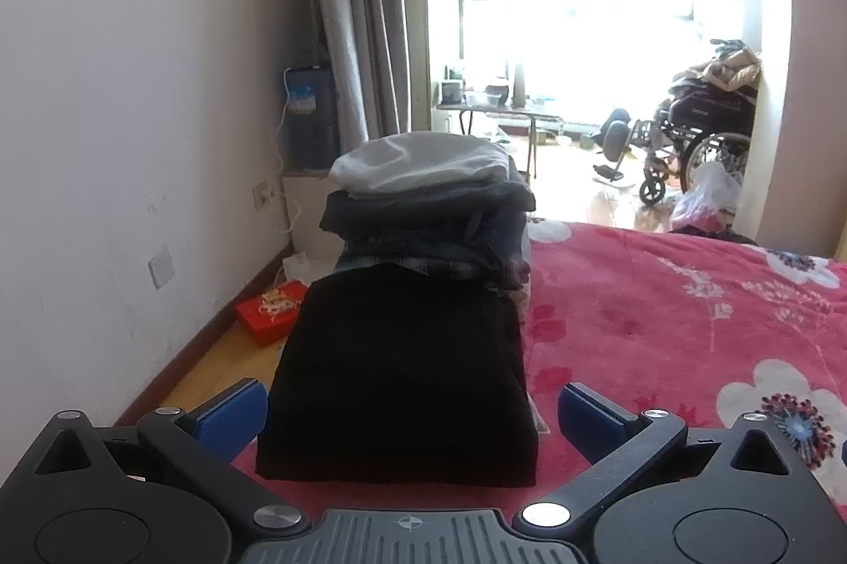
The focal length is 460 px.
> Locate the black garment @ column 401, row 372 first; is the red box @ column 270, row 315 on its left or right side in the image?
left
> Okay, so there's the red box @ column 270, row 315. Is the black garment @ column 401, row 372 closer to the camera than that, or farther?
closer
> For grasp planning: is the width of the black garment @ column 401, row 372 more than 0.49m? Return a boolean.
false
